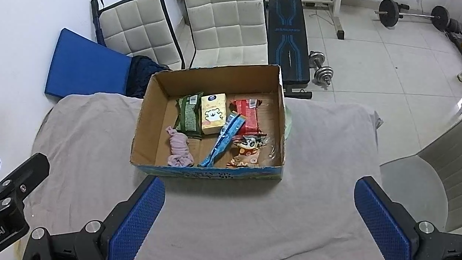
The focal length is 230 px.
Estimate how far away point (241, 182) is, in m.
0.550
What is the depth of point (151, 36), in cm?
112.3
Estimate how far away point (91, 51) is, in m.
0.869
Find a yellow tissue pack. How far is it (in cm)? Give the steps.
Location: (214, 118)
Endpoints: (213, 94), (214, 134)
Apparent span = sqrt((214 - 213)^2 + (134 - 94)^2) = 40 px
Physical span: about 11.1 cm
Depth = focal length * physical span / apparent span = 230 * 11.1 / 40 = 63.8 cm
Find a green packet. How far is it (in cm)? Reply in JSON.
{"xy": [190, 114], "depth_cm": 61.8}
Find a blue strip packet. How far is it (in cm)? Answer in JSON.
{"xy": [225, 139], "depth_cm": 57.6}
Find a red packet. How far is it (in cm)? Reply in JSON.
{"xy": [249, 114], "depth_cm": 61.3}
